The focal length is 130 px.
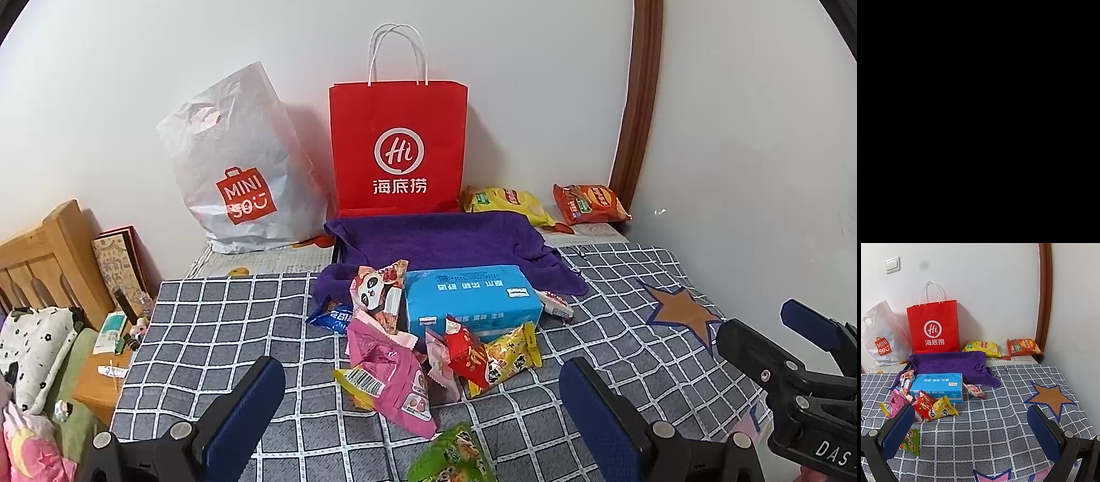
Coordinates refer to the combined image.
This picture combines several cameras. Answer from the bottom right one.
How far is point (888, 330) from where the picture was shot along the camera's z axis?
1.586 ft

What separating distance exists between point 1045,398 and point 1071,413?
0.10m

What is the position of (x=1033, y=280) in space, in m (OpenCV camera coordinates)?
(0.296, -0.445, 0.578)

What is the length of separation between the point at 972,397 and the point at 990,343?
1.205 ft

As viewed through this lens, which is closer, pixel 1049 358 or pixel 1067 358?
pixel 1067 358

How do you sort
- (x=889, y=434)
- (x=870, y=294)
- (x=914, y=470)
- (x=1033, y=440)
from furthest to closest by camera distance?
(x=870, y=294), (x=1033, y=440), (x=914, y=470), (x=889, y=434)

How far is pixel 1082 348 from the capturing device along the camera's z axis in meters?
0.42

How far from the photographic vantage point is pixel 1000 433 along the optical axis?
28.3 cm

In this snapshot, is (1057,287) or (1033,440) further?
(1057,287)

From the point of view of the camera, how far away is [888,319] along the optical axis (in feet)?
1.55

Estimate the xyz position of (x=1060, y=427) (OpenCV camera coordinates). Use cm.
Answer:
(22.5, 17.4, 28.4)

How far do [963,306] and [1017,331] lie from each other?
0.34m

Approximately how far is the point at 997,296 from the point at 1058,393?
1.739 ft

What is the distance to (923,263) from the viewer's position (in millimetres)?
467

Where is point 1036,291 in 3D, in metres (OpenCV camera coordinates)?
(0.320, -0.397, 0.611)

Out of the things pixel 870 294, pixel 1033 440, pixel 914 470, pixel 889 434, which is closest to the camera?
pixel 889 434

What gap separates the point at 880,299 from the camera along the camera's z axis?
1.659 feet

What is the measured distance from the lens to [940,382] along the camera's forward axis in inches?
14.63

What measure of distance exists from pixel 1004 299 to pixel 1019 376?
1.327 ft

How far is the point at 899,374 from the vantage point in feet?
1.43

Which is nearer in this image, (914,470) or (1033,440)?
(914,470)

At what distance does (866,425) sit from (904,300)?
1.963 feet

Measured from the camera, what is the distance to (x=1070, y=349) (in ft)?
1.64
